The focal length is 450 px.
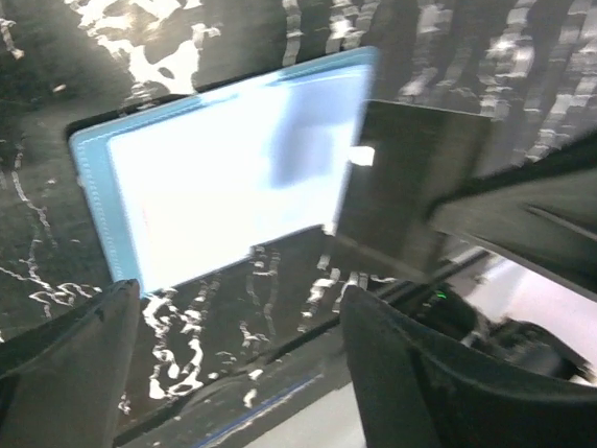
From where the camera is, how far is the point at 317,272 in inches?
13.58

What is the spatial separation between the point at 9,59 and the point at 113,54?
0.118 feet

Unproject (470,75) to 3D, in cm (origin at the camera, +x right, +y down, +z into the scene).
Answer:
(11.5, -10.0, 32.3)

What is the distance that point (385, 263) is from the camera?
220 mm

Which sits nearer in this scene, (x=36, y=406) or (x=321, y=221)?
(x=36, y=406)

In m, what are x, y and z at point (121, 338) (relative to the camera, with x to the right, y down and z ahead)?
(-0.053, 0.034, 0.128)

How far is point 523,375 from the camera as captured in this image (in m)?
0.080

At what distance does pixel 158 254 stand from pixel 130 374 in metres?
0.103

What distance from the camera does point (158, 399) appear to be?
31.0 cm

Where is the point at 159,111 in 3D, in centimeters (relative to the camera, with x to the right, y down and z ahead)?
(-5.8, -4.7, 18.3)

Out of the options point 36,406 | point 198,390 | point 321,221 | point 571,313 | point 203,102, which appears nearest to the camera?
point 36,406

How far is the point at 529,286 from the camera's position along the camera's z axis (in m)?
0.755

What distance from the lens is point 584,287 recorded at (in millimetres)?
200

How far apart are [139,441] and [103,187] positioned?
23.6 cm

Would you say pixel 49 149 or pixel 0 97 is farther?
pixel 49 149

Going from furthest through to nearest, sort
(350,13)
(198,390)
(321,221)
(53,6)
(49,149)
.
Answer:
(198,390) > (321,221) > (350,13) > (49,149) > (53,6)

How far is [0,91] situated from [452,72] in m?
0.264

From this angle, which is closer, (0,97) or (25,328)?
(0,97)

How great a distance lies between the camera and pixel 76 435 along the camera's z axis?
93mm

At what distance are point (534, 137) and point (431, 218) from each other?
0.304 m

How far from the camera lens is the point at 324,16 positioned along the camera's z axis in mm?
217

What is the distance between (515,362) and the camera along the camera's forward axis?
1.389 ft

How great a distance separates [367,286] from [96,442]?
0.329 meters
